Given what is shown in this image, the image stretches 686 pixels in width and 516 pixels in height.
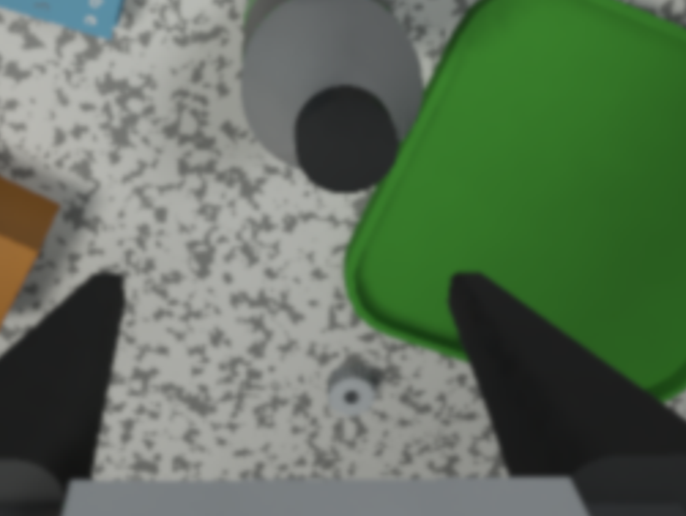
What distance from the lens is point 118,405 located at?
0.496m

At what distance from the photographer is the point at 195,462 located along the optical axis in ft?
1.714

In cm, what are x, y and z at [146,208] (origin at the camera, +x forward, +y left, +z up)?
(43.5, 10.4, 2.6)

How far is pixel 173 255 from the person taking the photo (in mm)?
450

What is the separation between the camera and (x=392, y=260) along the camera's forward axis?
46.1cm

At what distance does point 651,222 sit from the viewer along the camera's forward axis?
464 millimetres

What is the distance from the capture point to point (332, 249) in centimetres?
45.8

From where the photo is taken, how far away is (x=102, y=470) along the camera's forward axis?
0.520 m

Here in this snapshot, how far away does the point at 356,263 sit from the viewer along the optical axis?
44.7 cm
